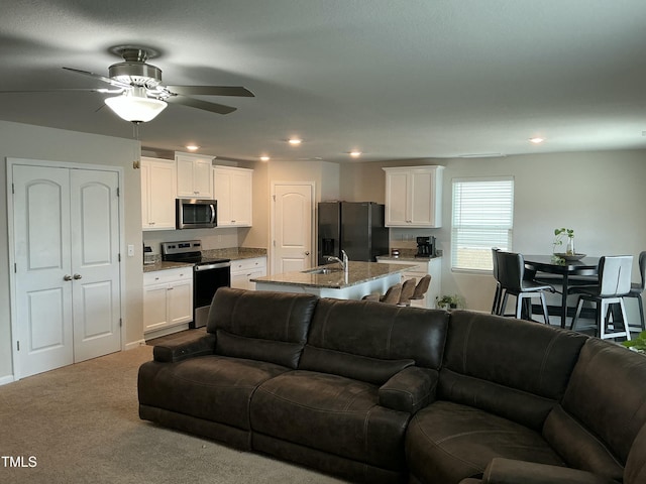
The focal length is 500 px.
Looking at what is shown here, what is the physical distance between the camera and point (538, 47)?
7.99 ft

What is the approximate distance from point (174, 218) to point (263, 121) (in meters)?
2.74

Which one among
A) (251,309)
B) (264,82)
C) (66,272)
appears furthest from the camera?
(66,272)

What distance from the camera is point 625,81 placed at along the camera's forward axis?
3039 mm

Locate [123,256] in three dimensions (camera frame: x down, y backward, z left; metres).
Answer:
(0.16, -5.54, 2.19)

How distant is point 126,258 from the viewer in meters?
5.58

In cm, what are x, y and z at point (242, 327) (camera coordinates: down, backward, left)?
(66, -392, 63)

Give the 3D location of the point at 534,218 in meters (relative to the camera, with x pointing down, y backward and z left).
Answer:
(-0.33, -7.08, -2.97)

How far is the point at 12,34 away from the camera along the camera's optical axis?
222 cm

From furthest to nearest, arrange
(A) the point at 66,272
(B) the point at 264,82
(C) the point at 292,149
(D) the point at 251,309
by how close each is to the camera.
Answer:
(C) the point at 292,149 > (A) the point at 66,272 > (D) the point at 251,309 > (B) the point at 264,82

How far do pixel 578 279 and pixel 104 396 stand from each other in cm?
576

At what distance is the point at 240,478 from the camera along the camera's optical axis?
2.93m

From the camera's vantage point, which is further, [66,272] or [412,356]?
[66,272]

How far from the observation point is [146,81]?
8.48 ft

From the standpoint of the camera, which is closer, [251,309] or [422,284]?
[251,309]

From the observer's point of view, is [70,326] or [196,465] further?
[70,326]

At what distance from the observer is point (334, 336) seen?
3.55 m

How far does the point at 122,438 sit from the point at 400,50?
3040 millimetres

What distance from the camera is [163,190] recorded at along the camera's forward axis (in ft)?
21.1

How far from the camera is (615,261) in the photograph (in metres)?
5.46

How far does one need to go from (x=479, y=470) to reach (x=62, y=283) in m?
4.28

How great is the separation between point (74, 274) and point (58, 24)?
3436 millimetres

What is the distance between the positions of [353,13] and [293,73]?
915 mm
